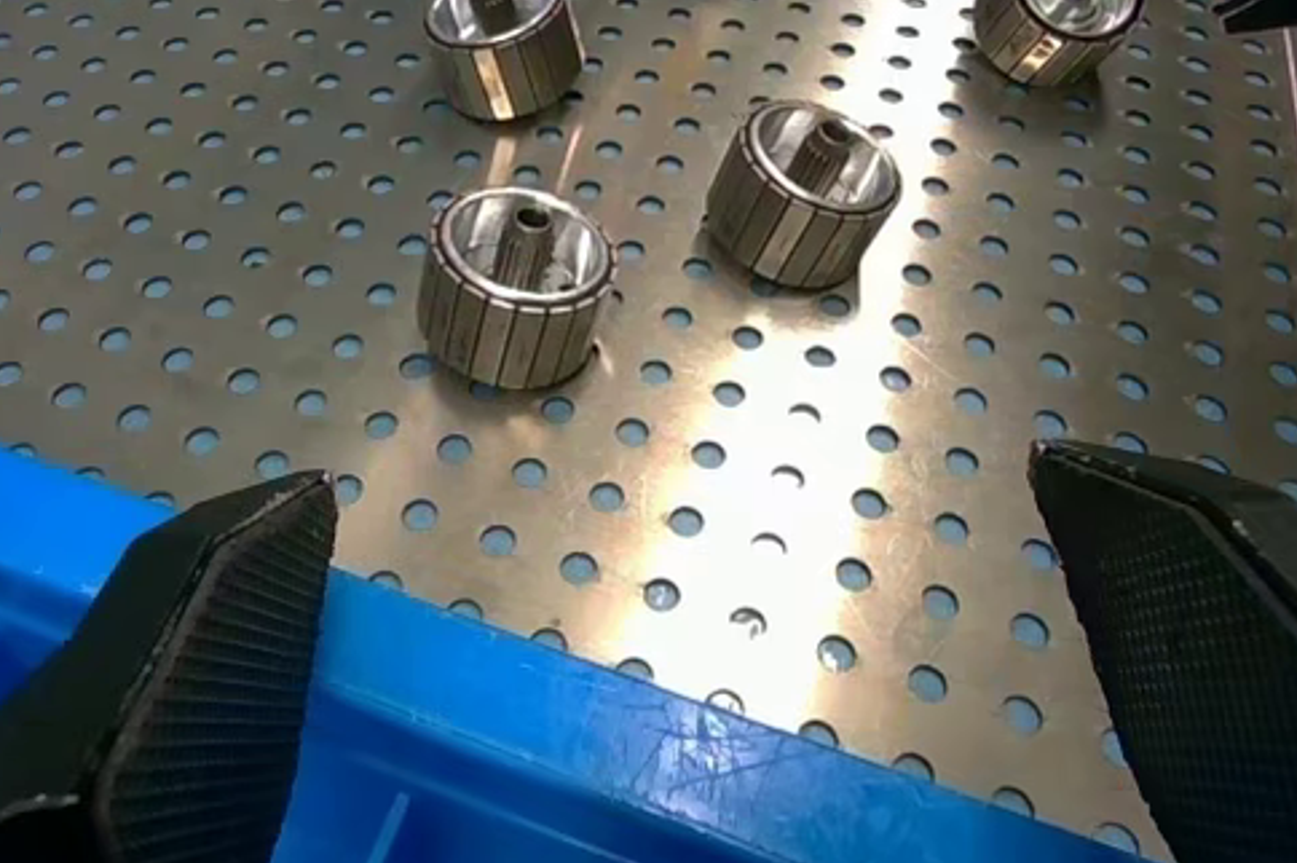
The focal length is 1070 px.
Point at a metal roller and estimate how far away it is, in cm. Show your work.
Pixel: (805, 186)
Opposite edges: (761, 275), (840, 117)
Size in the image = √((840 − 761)² + (275 − 117)²) = 177 px
Physical size ≈ 4.1 cm
Distance from the camera = focal length × physical size / size in the image = 1070 × 4.1 / 177 = 24.8 cm
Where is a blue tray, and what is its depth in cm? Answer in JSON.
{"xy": [513, 810], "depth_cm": 10.8}
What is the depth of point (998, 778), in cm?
16.5
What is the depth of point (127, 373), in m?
0.22
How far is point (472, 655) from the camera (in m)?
0.11
